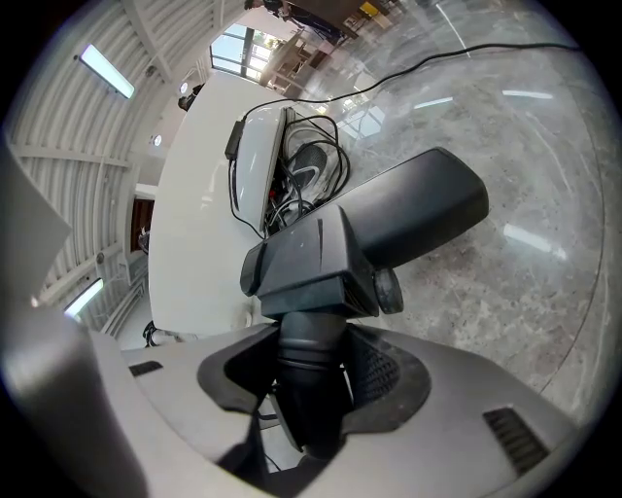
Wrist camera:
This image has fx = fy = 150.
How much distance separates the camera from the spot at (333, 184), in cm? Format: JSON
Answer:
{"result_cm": 32.9}
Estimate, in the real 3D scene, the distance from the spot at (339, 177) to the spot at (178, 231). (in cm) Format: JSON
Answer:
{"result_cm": 68.4}
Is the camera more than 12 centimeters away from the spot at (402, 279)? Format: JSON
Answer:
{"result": true}
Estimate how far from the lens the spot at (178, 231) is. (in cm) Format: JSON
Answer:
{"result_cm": 50.5}
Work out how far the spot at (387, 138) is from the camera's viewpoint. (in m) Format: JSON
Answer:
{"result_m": 0.211}
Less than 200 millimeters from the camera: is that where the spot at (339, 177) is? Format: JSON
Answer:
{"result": false}
